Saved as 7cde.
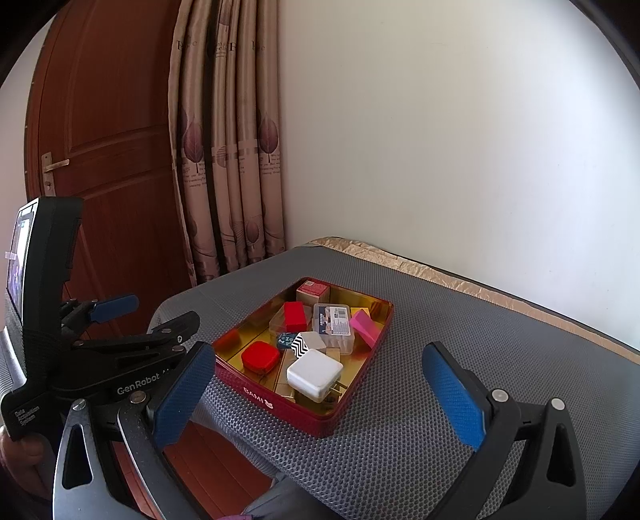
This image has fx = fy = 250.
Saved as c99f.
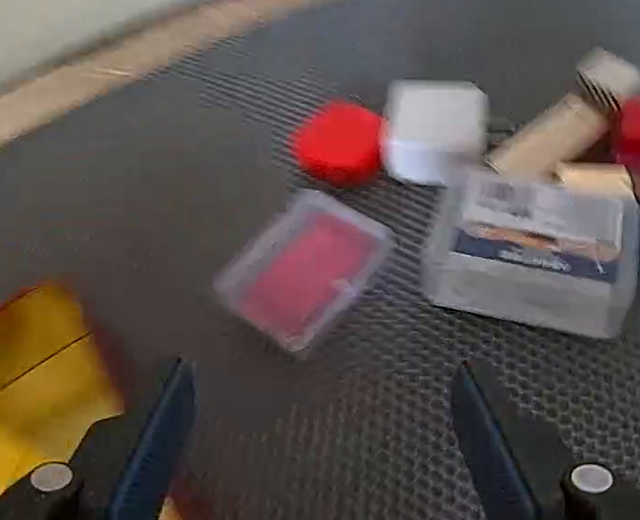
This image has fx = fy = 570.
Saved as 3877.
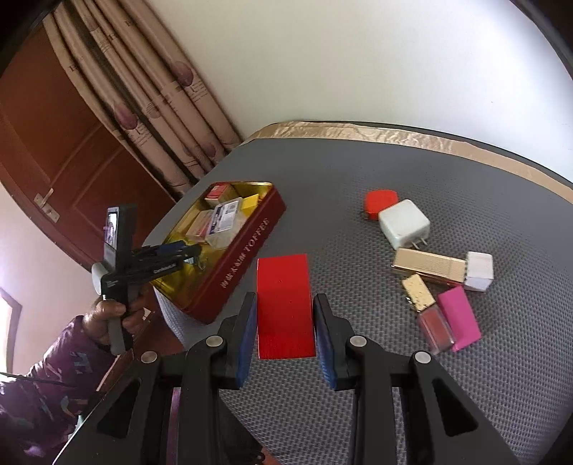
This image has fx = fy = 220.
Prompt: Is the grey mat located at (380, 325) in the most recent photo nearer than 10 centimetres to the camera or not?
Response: no

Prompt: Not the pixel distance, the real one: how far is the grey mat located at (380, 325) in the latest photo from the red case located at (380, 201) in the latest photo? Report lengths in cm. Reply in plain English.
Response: Roughly 15.2 centimetres.

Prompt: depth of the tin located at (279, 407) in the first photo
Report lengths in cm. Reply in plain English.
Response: About 23.6 centimetres.

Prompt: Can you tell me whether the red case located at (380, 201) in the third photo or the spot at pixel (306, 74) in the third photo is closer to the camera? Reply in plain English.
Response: Pretty sure it's the red case located at (380, 201) in the third photo.

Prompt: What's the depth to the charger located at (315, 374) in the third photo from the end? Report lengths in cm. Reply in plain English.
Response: Its depth is about 25.1 centimetres.

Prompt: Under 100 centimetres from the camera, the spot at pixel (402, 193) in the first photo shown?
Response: yes

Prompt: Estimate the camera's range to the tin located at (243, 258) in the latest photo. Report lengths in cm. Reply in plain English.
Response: 29.6 centimetres, roughly.

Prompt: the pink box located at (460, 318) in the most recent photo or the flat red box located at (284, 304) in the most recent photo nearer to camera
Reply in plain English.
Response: The flat red box.

